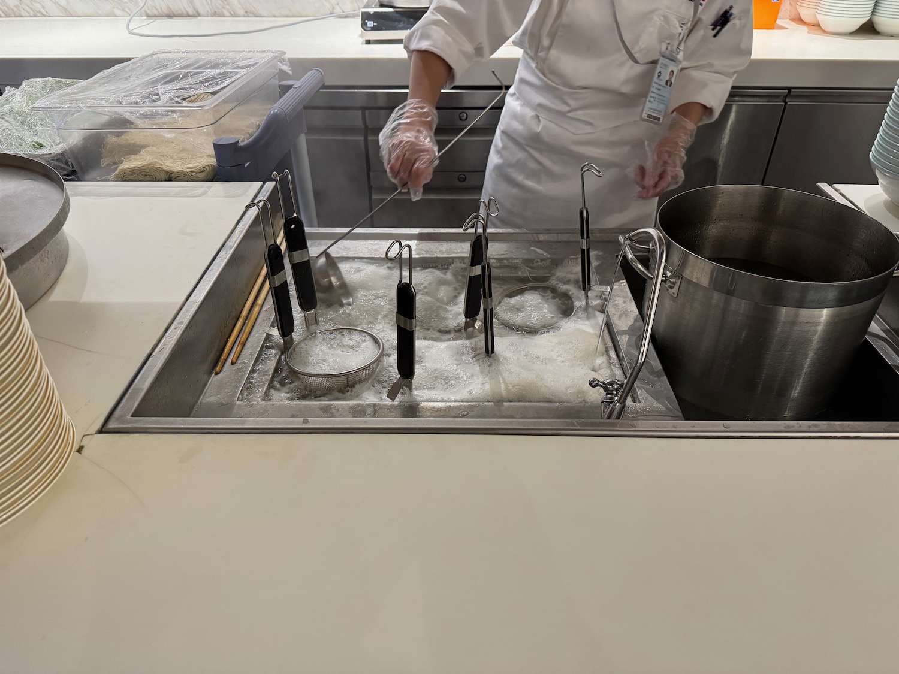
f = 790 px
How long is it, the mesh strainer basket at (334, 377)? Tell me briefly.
0.4 ft.

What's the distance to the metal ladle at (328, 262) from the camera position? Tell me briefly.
The metal ladle at (328, 262) sits about 4.6 ft away.

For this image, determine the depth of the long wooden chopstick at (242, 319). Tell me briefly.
4.2 ft.

